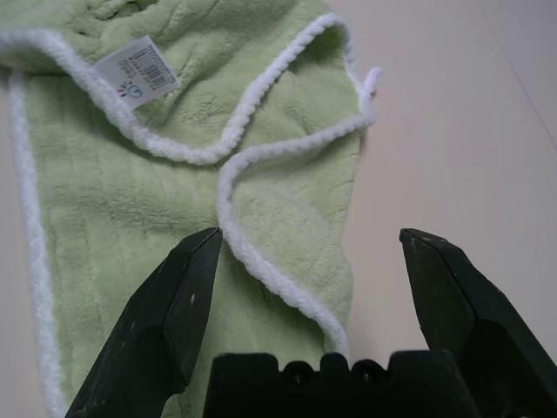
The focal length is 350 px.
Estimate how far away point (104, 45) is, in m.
0.147
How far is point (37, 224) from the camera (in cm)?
14.2
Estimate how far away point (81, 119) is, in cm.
16.1
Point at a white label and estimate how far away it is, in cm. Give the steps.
Pixel: (138, 70)
Endpoints: (115, 88), (163, 58)
Span in the image = sqrt((163 - 115)^2 + (88 - 58)^2) = 57 px
Physical span: about 2.3 cm
Depth = focal length * physical span / span in the image = 350 * 2.3 / 57 = 14.1 cm
